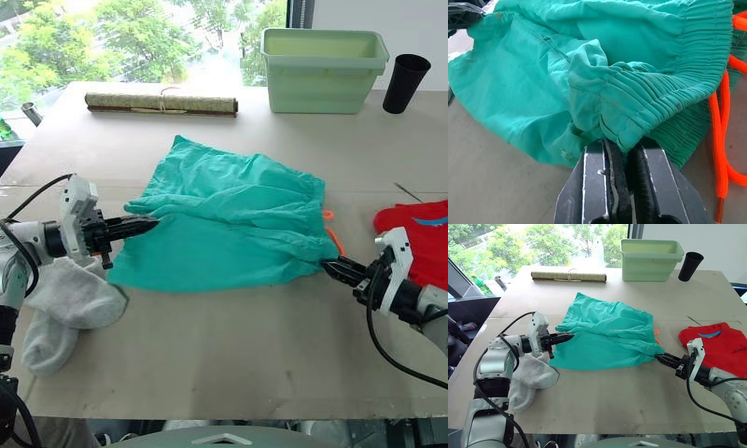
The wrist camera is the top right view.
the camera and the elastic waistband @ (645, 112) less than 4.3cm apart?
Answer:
No.
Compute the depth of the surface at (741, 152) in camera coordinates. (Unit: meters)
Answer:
It's roughly 0.114m from the lens.
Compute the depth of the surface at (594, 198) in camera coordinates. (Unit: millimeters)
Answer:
Approximately 61mm.
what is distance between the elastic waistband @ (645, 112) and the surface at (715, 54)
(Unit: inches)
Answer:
I get 2.1in.
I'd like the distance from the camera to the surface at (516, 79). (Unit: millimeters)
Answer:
Roughly 222mm.
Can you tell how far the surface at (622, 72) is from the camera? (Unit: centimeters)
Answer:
Maybe 9.2cm.
